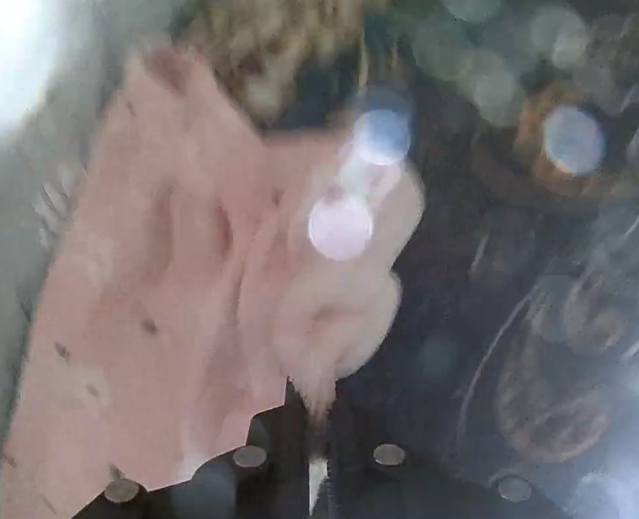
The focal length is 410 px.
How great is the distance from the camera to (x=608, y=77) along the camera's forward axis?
0.422ft

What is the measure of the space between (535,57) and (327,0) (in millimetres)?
150

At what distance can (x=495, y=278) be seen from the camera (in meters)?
0.145

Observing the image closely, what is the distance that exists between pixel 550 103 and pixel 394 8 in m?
0.112

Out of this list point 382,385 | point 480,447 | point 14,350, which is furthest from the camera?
point 14,350

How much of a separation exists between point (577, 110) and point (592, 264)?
0.212ft

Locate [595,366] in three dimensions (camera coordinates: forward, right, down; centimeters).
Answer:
(11.7, 9.8, 3.7)

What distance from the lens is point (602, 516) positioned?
98 mm

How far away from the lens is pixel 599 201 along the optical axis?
0.415ft

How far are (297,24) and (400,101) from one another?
11.5 cm

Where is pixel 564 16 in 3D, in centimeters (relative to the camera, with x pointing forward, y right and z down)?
(14.3, 11.7, -11.6)

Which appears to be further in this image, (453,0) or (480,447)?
(453,0)

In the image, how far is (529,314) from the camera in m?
0.135

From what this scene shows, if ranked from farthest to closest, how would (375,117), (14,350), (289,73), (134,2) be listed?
1. (14,350)
2. (134,2)
3. (289,73)
4. (375,117)

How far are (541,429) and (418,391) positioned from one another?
2.04 inches

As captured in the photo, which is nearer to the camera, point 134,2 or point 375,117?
point 375,117

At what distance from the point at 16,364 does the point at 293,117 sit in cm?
49.5

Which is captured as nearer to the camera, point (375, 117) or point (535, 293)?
point (535, 293)

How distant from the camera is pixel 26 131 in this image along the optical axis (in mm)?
436

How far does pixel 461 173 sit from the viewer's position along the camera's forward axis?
162mm

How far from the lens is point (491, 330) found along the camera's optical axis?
0.467 ft

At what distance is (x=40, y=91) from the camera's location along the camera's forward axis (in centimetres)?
43.3

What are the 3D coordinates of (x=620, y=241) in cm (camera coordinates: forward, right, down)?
(12.0, 11.0, -0.7)
